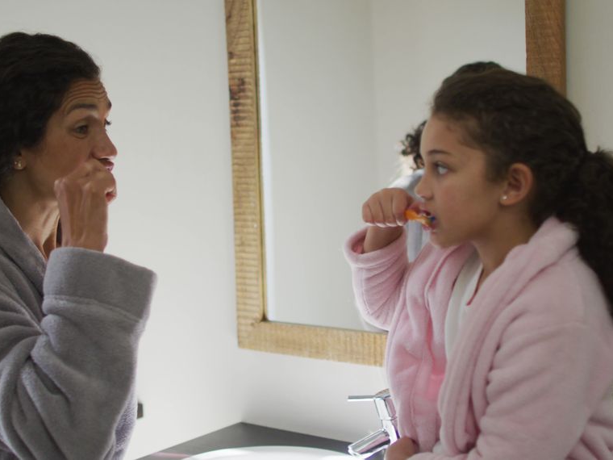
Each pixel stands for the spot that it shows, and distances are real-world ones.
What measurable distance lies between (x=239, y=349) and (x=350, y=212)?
443mm

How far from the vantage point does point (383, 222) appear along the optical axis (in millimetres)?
988

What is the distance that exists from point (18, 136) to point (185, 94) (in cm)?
81

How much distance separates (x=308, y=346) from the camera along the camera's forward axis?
5.52 feet

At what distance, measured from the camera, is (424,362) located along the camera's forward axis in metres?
0.97

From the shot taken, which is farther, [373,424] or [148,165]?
[148,165]

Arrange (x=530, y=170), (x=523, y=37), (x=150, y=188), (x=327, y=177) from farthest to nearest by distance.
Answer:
(x=150, y=188) > (x=327, y=177) > (x=523, y=37) > (x=530, y=170)

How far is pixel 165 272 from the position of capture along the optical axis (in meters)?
1.91

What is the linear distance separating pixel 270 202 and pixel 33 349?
2.84 feet

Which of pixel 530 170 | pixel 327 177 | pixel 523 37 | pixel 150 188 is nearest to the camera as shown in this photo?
pixel 530 170

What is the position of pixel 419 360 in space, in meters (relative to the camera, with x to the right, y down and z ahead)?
(0.14, 0.16, 0.97)

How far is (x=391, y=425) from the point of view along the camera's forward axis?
1.34 meters

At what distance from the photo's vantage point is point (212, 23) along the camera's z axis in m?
1.78

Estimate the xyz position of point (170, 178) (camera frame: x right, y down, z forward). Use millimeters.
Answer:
(-326, -123, 1887)

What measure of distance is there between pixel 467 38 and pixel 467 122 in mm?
645

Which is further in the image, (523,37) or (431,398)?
(523,37)

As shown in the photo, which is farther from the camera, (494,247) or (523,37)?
(523,37)

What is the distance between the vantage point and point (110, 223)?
2.02m

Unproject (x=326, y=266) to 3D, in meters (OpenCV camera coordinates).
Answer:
(0.04, 0.08, 1.66)

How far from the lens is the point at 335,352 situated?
64.6 inches

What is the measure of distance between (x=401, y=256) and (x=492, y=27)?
0.57m

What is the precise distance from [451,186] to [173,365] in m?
1.23

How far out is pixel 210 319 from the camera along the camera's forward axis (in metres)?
1.85
